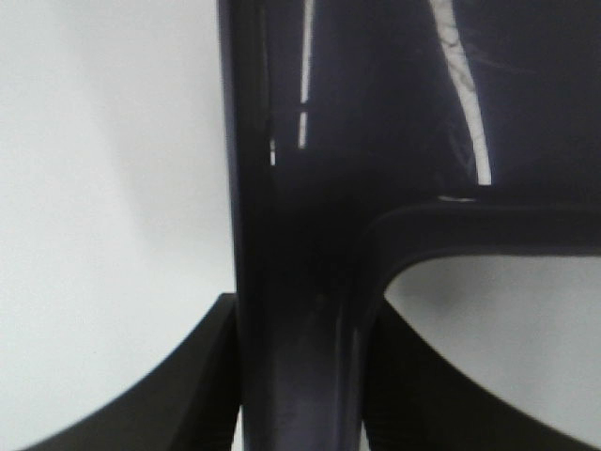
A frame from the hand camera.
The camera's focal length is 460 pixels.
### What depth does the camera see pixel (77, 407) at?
20.3 cm.

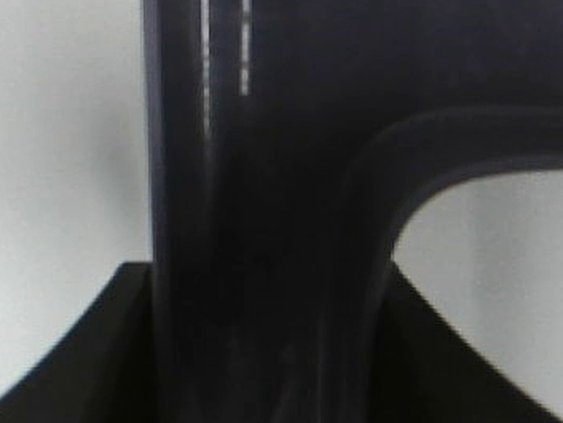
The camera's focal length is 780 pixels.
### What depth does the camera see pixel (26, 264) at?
16.9 cm.

